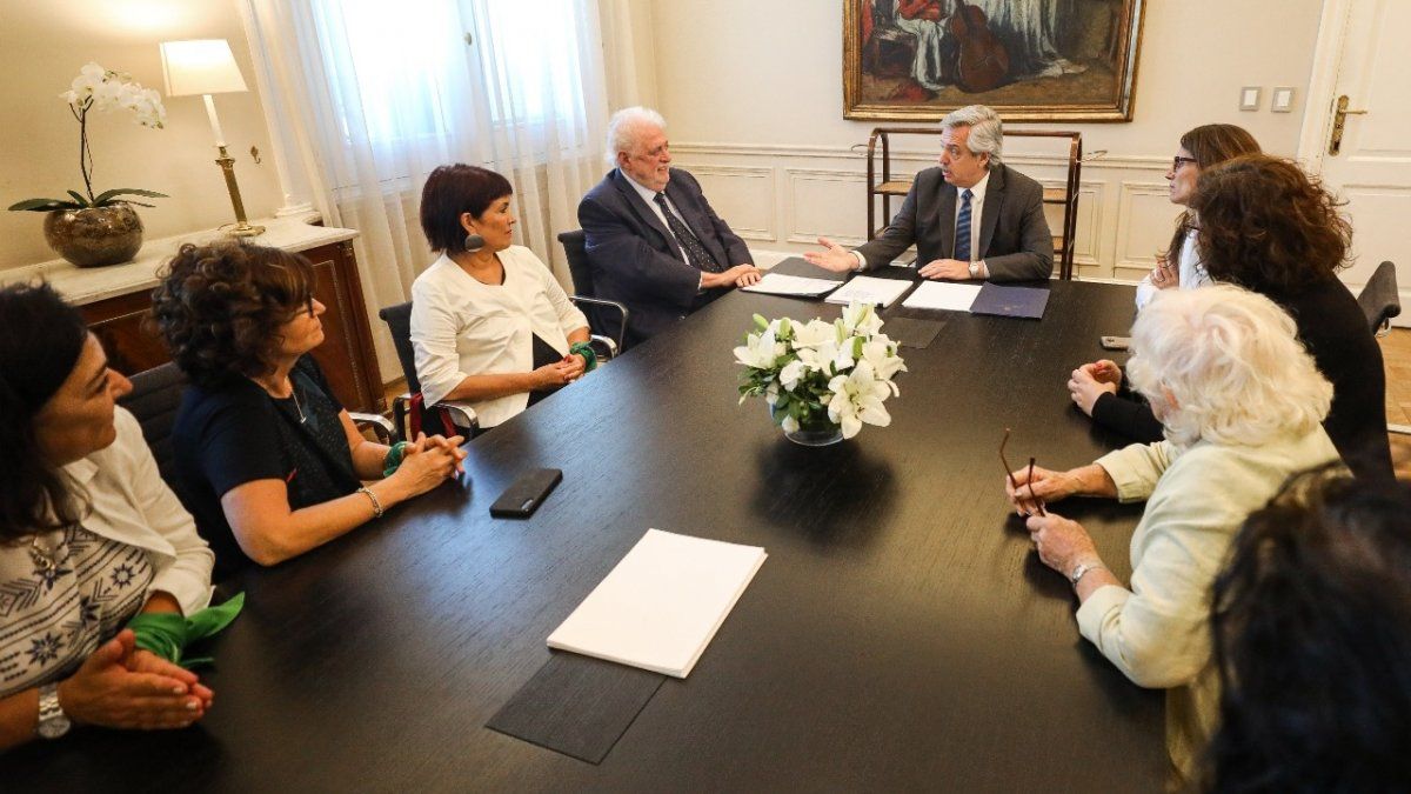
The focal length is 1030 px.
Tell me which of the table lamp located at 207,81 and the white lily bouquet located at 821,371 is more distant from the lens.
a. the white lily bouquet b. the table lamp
b. the table lamp
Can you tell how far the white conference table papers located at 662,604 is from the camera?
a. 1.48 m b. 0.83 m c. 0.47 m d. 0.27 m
a. 1.48 m
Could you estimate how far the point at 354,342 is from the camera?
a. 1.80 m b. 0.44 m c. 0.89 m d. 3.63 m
d. 3.63 m
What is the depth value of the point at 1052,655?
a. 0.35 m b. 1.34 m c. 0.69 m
b. 1.34 m
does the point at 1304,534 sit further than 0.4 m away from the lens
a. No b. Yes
b. Yes
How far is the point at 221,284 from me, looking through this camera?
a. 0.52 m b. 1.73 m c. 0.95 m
b. 1.73 m
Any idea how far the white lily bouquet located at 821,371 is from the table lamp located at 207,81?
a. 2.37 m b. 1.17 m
a. 2.37 m
